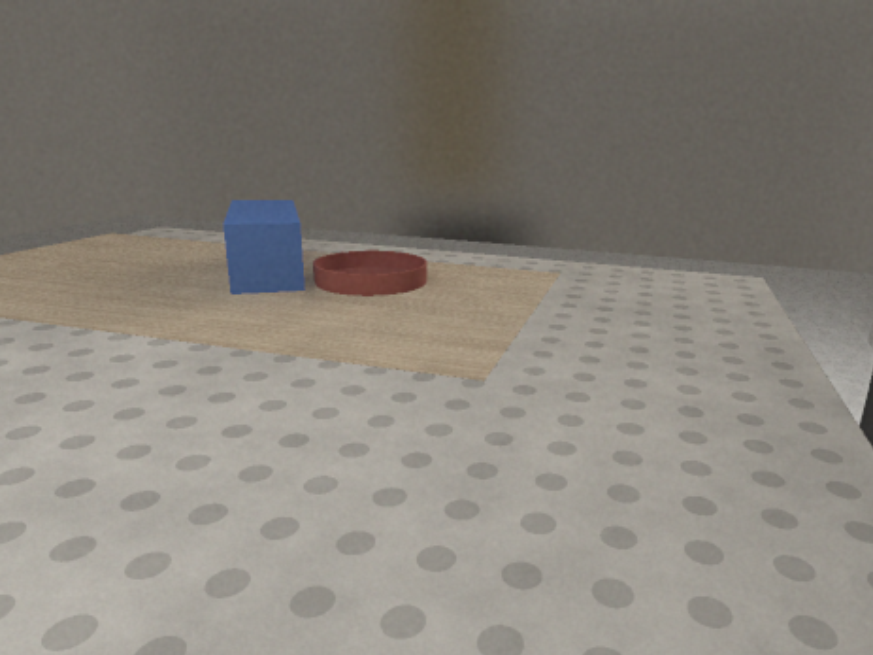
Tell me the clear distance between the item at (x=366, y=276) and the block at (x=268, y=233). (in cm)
0.9 centimeters

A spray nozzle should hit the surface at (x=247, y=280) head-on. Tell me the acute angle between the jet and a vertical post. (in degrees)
90°

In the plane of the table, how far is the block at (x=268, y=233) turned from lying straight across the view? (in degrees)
76°

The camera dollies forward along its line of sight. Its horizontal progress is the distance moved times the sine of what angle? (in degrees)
72°

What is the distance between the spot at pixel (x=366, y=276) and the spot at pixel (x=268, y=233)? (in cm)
9.1 centimeters

